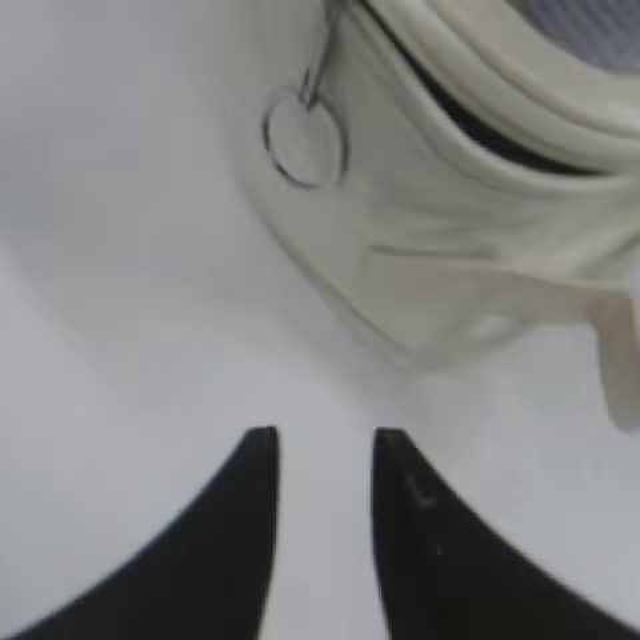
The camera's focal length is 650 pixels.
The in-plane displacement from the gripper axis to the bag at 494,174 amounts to 1.6 in to the right and 1.9 in up.
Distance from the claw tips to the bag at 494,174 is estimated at 3.3 in.
